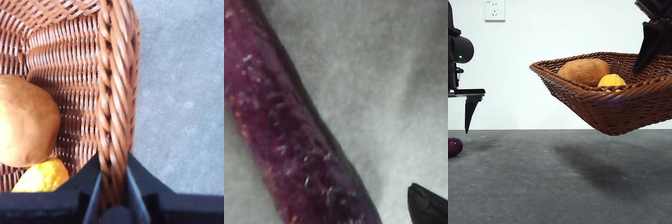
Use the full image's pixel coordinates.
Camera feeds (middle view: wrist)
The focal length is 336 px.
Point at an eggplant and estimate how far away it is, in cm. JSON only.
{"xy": [284, 128], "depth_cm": 14.3}
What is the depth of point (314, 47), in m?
0.169
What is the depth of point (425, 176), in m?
0.185
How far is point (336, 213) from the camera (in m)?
0.147
